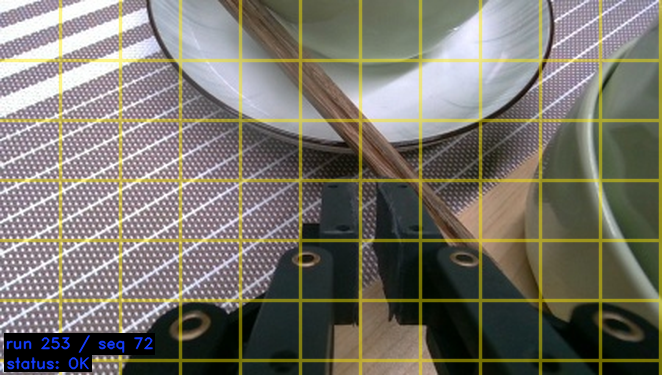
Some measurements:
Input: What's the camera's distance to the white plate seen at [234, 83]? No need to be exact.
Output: ~15 cm
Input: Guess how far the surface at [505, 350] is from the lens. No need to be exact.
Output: ~5 cm
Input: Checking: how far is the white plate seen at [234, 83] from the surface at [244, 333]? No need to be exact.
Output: ~11 cm
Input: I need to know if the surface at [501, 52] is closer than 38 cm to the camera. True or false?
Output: True
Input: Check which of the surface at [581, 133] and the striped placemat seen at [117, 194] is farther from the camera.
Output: The striped placemat seen at [117, 194]
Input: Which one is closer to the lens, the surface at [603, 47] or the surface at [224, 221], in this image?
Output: The surface at [224, 221]
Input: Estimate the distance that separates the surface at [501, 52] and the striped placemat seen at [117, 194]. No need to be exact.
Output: ~18 cm
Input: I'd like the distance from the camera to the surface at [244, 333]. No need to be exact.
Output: ~7 cm
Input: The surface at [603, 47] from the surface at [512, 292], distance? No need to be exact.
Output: ~20 cm
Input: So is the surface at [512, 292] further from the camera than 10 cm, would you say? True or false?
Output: False
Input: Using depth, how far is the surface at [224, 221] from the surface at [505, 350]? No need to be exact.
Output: ~11 cm
